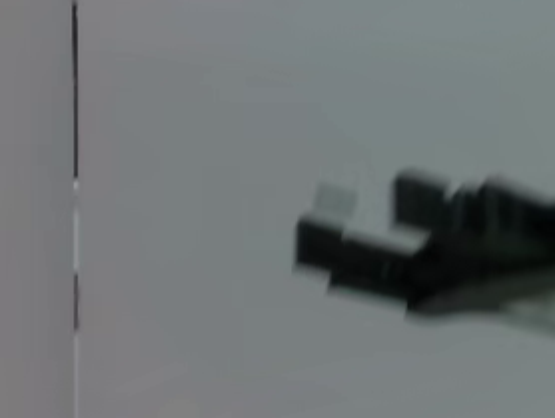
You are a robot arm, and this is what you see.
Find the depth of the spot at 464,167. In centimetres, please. 82.1 centimetres
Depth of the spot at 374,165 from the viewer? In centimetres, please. 84.0 centimetres
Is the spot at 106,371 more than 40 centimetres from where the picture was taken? yes
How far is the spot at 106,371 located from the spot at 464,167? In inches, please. 11.8 inches
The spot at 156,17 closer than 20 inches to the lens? no
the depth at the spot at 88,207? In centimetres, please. 90.3 centimetres
